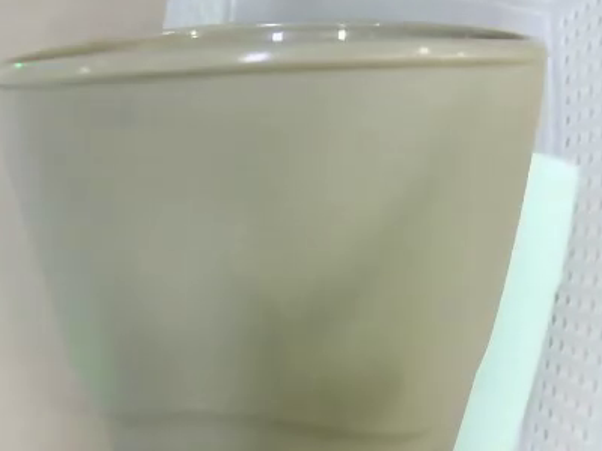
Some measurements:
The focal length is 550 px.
**Question:** Where along the depth axis is the spot at (566, 139), counting from the camera?
**Answer:** 27.3 cm.

**Question:** Estimate the camera's range to the spot at (44, 355).
**Answer:** 28.4 cm.

**Question:** Which is the more distant of the spot at (538, 426) and the spot at (289, 0)?
**Answer:** The spot at (289, 0).

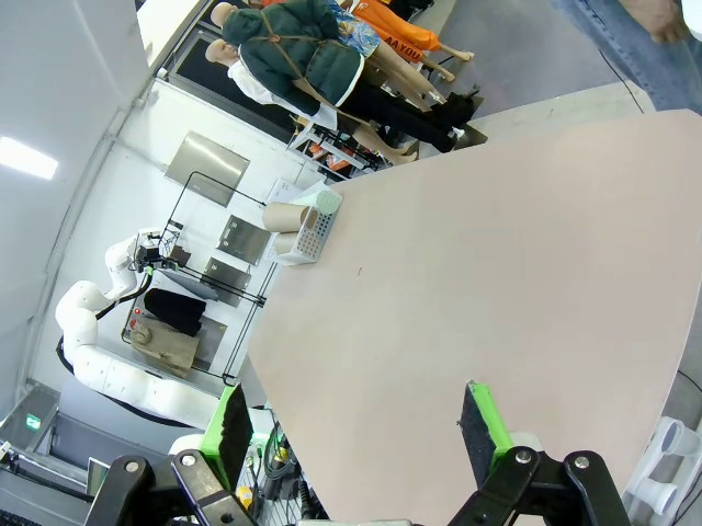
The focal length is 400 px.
**Question:** Where along the depth axis is the spot at (24, 247), counting from the camera?
**Answer:** 254.5 cm.

**Question:** Estimate the camera's range to the spot at (384, 32).
**Answer:** 256.0 cm.

**Question:** Which is the more distant of the spot at (406, 52) and the spot at (206, 185)?
**Answer:** The spot at (206, 185).

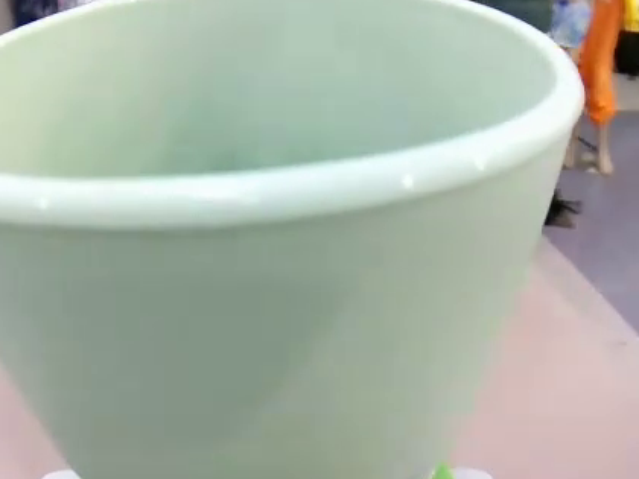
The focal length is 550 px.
**Question:** Where along the depth axis is the spot at (577, 268), counting from the camera?
**Answer:** 198.7 cm.

**Question:** Estimate the camera's range to the spot at (623, 203).
**Answer:** 242.0 cm.

**Question:** Which is the more distant of the spot at (600, 201) and the spot at (537, 298)?
**Answer:** The spot at (600, 201).

